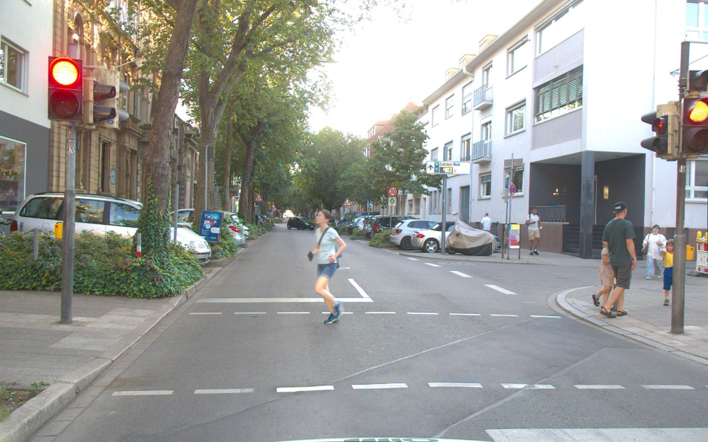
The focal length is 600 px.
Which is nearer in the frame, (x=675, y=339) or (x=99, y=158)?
(x=675, y=339)

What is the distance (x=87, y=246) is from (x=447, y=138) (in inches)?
1388

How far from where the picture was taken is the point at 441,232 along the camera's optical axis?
2598cm

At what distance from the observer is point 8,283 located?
9600 mm

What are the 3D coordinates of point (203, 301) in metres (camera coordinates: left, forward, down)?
(2.69, 10.25, 1.37)

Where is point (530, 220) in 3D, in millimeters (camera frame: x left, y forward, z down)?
(-6995, 24446, 139)

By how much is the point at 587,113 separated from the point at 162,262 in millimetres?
18451

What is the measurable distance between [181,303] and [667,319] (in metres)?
7.79

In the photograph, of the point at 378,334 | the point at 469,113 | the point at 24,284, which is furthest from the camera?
the point at 469,113

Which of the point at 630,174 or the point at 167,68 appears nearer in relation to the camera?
the point at 167,68

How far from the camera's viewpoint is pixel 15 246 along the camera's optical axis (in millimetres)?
11259

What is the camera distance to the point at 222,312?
903 cm

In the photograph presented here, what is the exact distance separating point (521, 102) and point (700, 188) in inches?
367

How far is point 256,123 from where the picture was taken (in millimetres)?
30166

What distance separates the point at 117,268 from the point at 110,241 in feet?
8.81

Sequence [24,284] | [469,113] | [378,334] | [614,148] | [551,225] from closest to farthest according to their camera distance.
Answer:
[378,334], [24,284], [614,148], [551,225], [469,113]

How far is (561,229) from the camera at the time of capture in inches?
997

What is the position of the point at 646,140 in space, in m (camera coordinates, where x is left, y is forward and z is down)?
(-4.34, 9.00, -1.10)

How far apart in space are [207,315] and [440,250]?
19.2m

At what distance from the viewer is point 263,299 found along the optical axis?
1052cm

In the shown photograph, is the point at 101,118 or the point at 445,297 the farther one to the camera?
the point at 445,297

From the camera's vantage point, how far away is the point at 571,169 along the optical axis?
2877cm

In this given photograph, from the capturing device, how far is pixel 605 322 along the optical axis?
357 inches
